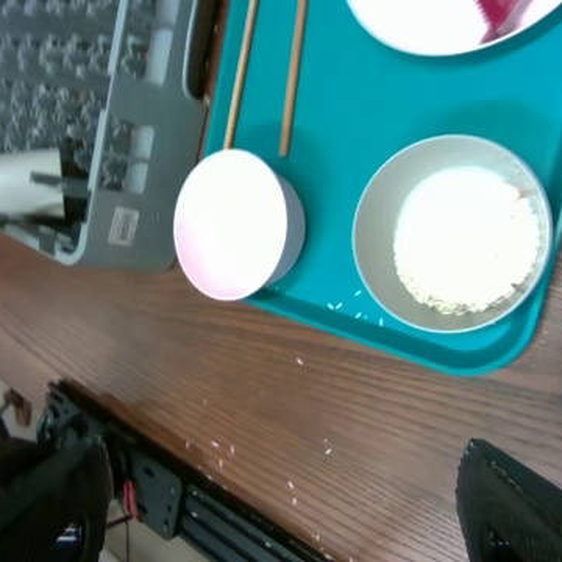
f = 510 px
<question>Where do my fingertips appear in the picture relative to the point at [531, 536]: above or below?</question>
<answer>The fingertips appear above the point at [531, 536] in the picture.</answer>
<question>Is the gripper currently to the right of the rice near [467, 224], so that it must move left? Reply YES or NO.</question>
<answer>NO.</answer>
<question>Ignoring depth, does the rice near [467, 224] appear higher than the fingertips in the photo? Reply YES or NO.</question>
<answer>YES.</answer>
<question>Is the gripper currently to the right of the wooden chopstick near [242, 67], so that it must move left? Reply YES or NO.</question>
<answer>YES.</answer>
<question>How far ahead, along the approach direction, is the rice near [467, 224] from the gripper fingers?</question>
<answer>Along where the gripper points, the separation between its tips and the rice near [467, 224] is 0.25m.</answer>
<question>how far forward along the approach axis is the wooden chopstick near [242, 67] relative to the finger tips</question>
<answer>The fingertips would come level with the wooden chopstick near [242, 67] after a forward move of 0.41m.</answer>
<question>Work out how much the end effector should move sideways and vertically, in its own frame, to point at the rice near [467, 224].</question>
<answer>To line the gripper up with the rice near [467, 224] in its own frame, it should move 0.12m right and 0.03m down.</answer>
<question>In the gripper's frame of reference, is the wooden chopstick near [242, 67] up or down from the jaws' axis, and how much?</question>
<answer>The gripper's vertical error to the wooden chopstick near [242, 67], expressed in its own frame, is 0.06m up.</answer>
